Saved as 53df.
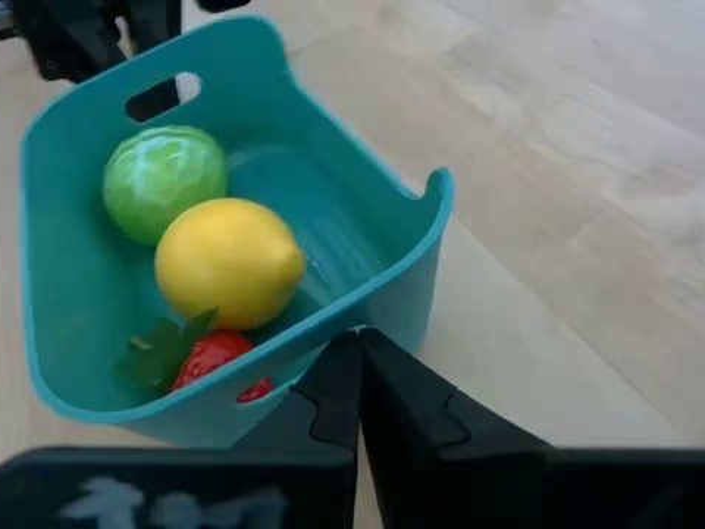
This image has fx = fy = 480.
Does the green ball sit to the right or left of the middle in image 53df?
Left
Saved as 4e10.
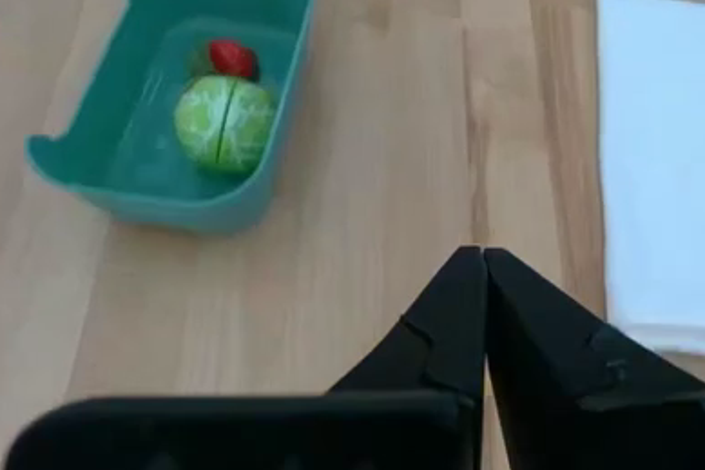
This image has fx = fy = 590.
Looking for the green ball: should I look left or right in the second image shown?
Left
